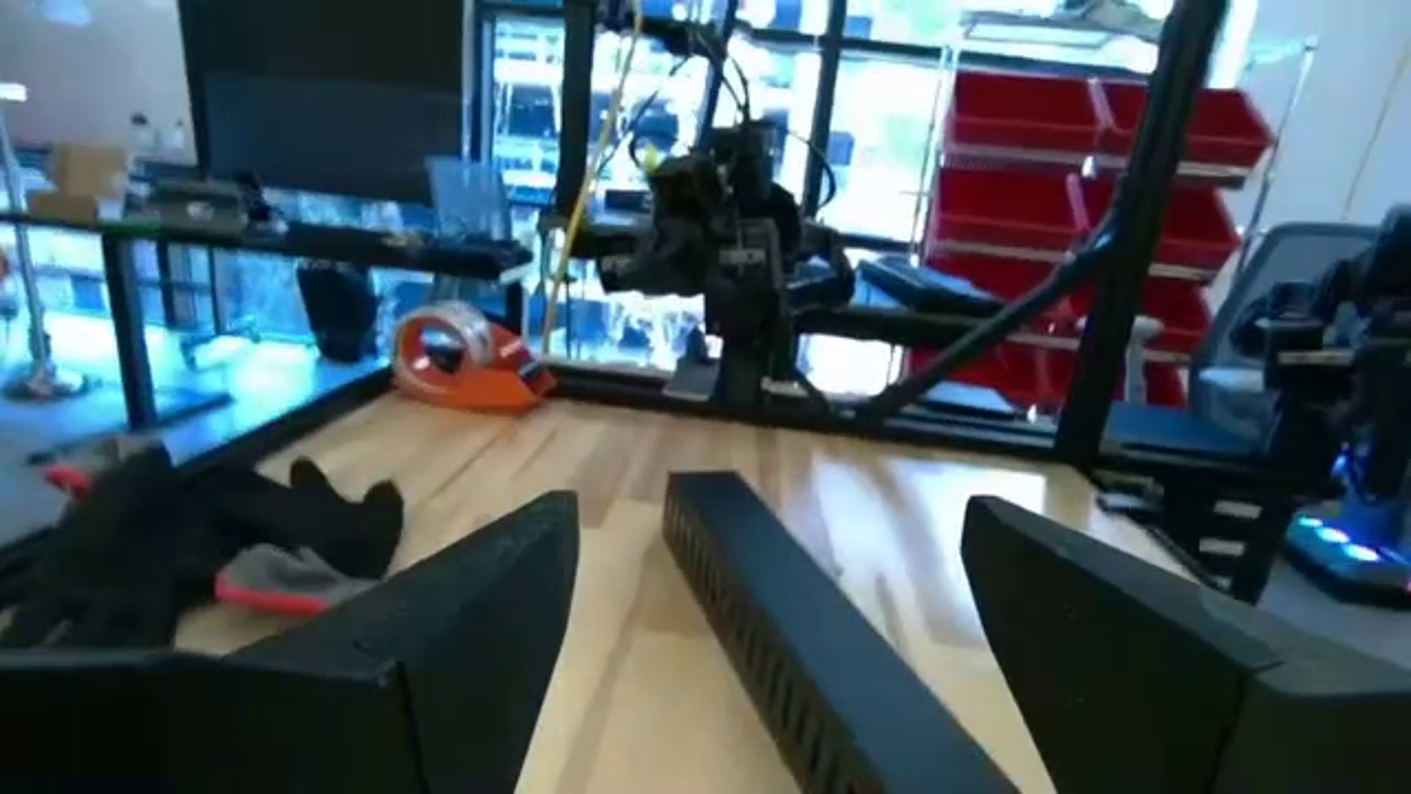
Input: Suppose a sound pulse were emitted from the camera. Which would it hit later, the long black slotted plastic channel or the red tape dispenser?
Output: the red tape dispenser
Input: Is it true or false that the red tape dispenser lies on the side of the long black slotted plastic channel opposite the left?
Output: false
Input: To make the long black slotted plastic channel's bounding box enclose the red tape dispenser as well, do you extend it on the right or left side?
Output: left
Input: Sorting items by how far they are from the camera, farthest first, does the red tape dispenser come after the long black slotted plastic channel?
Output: no
